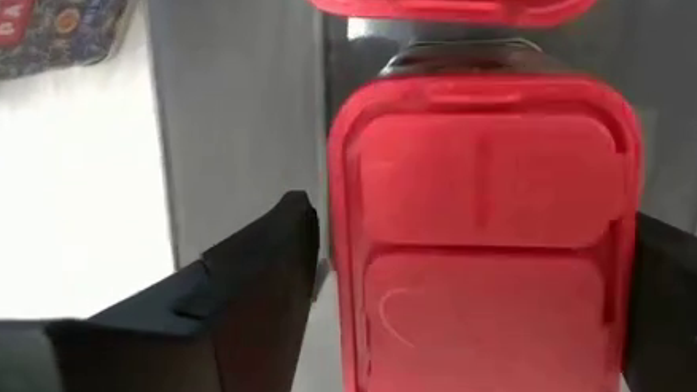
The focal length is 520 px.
What distance is the red boxy container @ (481, 236) from the robot's fingertips?
0.033m.
